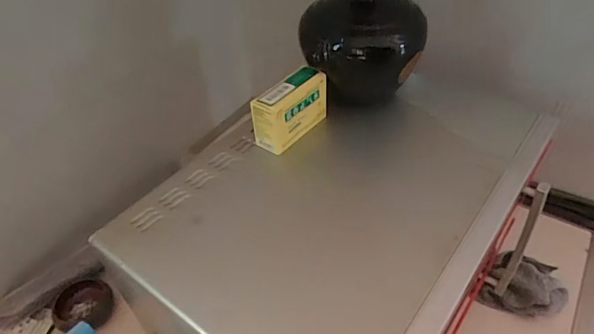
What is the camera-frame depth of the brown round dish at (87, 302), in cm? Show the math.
Edges: (53, 306), (114, 306)
Real size parallel to the image plane ≈ 9.8 cm
Size in the image = 114 - 53 = 61 px
Focal length ≈ 430 px
Depth = focal length · real size / size in the image = 430 · 9.8 / 61 = 69.1 cm
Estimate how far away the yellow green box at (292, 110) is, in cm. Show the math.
Edges: (253, 134), (326, 85)
Real size parallel to the image plane ≈ 11.3 cm
Size in the image = √((326 - 253)² + (134 - 85)²) = 88 px
Depth = focal length · real size / size in the image = 430 · 11.3 / 88 = 55.2 cm
